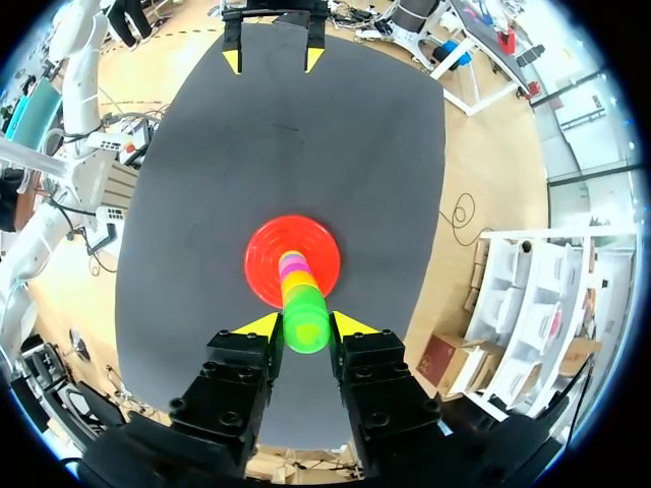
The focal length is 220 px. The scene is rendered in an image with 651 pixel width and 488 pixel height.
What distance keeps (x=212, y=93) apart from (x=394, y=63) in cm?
48.0

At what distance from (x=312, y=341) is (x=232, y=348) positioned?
0.051 meters

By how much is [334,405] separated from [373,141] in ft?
2.000

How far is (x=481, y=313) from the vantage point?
1.138 meters

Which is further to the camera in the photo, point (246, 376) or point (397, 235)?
point (397, 235)

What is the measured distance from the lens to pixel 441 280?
123.1cm

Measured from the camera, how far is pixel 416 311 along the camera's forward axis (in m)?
1.213

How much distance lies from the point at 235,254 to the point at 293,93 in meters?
0.363

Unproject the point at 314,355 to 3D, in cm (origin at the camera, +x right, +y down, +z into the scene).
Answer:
(0.1, 24.1, 39.6)

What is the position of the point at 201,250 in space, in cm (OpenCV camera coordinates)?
(-21.6, 2.4, 37.4)

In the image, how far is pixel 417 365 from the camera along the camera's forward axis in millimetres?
1223

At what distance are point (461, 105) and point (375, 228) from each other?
5.808ft

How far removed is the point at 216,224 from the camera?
37.7cm

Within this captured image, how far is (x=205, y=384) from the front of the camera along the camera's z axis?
0.064 m

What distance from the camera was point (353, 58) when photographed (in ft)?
1.327

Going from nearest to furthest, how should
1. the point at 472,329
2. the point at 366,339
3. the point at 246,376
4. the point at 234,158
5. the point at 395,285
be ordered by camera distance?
the point at 246,376, the point at 366,339, the point at 234,158, the point at 395,285, the point at 472,329

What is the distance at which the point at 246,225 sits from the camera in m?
0.383

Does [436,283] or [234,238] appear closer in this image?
[234,238]

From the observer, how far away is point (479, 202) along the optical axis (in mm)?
1264

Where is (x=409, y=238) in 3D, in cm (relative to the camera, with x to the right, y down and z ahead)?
(19.7, 0.1, 41.6)

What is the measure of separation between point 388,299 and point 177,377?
1.761 ft

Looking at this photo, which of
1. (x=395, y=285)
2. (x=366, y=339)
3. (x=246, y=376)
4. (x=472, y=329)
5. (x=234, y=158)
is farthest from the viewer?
(x=472, y=329)

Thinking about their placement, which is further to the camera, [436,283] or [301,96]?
[436,283]
